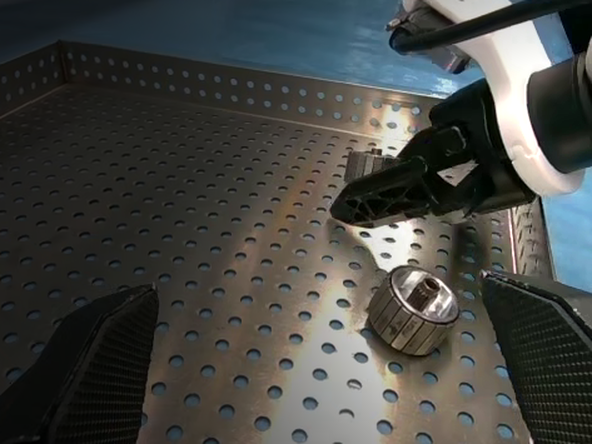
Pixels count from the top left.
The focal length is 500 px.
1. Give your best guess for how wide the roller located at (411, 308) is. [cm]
3.5 centimetres
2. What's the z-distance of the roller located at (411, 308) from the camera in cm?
21.0 centimetres
